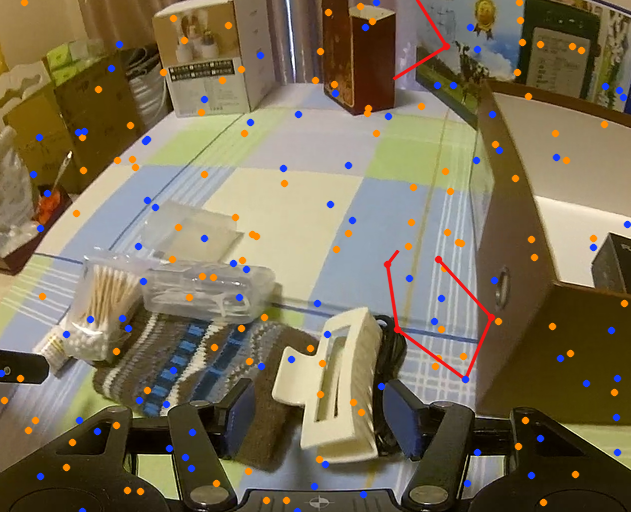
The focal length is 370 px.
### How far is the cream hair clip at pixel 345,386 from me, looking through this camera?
~6.8 inches

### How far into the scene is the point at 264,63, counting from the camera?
~21.7 inches

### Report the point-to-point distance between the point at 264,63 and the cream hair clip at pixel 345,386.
~21.5 inches

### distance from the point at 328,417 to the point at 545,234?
~5.2 inches

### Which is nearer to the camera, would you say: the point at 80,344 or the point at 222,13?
the point at 80,344

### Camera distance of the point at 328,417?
~6.7 inches

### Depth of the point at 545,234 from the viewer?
~5.2 inches

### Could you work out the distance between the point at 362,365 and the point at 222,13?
~18.8 inches

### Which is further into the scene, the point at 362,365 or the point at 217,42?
the point at 217,42

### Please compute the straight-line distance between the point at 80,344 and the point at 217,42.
~17.1 inches

